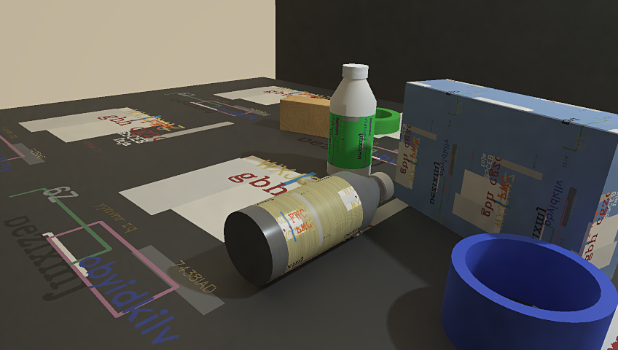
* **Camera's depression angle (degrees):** 22
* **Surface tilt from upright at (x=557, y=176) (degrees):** 0
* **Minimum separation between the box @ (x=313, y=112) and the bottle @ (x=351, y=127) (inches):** 4
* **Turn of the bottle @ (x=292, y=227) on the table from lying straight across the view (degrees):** 46
